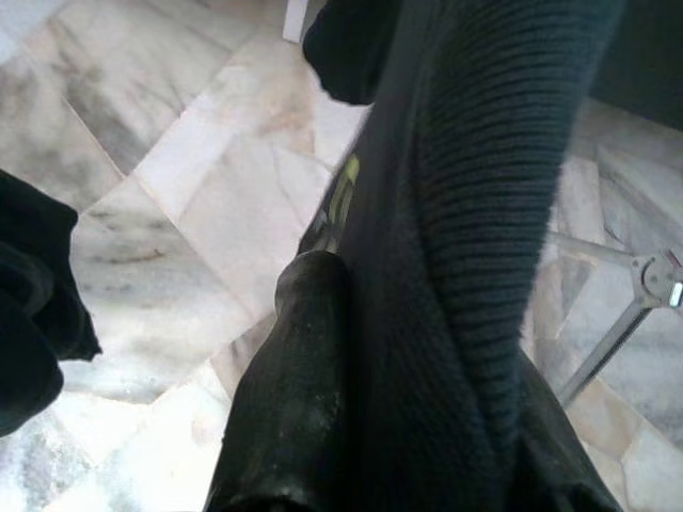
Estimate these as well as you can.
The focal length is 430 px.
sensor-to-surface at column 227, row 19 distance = 89.3 centimetres
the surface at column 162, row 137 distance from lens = 78.6 centimetres
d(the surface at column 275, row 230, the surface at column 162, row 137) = 27.2 centimetres
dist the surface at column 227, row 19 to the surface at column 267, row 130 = 27.2 centimetres
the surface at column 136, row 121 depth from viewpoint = 78.2 centimetres
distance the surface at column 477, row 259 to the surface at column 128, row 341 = 70.7 centimetres
